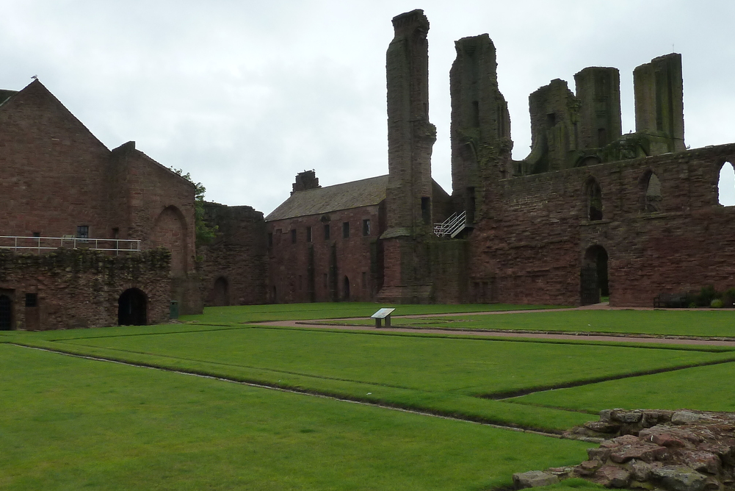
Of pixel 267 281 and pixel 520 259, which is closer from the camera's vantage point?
pixel 520 259

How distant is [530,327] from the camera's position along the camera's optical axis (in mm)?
23153

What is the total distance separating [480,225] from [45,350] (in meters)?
29.4

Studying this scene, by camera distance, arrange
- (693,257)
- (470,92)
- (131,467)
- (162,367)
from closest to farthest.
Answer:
(131,467)
(162,367)
(693,257)
(470,92)

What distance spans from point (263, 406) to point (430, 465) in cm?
379

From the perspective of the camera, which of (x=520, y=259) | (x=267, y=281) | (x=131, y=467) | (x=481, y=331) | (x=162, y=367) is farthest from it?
(x=267, y=281)

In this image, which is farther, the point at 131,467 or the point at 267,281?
the point at 267,281

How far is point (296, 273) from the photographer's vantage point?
64.1m

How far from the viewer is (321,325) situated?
28262 millimetres

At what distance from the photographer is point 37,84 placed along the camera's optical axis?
36712 millimetres

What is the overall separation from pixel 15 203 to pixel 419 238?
75.5 feet

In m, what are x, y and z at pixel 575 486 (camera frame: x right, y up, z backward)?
(1.68, -1.95, -6.26)

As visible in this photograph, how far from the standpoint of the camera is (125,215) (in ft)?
125

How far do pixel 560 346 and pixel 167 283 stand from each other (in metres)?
19.9

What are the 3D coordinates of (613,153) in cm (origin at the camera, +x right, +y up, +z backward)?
(1528, 570, -4801)

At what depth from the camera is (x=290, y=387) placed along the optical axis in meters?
11.9

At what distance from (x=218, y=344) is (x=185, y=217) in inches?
864

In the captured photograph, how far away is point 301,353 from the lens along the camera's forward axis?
17274 mm

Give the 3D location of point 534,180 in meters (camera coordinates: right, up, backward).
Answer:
(9.07, 3.54, -41.74)

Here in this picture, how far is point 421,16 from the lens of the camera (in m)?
47.9

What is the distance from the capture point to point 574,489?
244 inches

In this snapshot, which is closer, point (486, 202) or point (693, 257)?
point (693, 257)

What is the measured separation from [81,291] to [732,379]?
25023 mm
